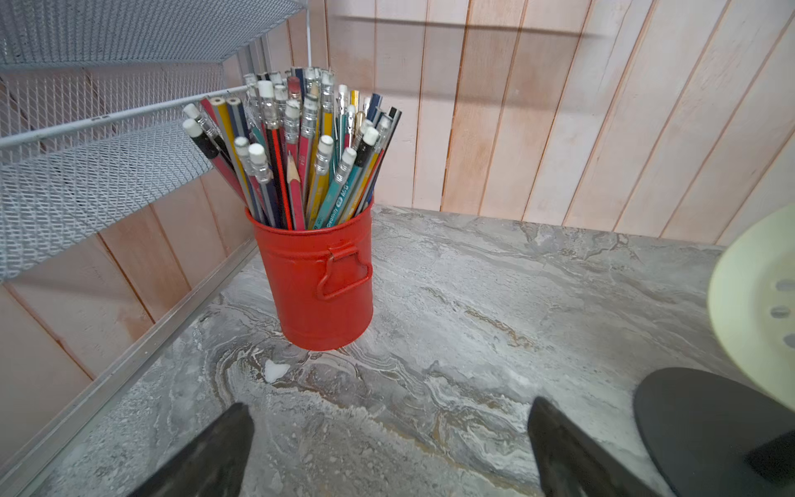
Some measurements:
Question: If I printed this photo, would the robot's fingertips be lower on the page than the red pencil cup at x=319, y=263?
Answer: yes

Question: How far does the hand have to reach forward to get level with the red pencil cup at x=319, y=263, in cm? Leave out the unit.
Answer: 10.3

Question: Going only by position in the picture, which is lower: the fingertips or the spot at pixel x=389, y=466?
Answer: the spot at pixel x=389, y=466

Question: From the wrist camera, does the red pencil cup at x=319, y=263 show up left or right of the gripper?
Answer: left

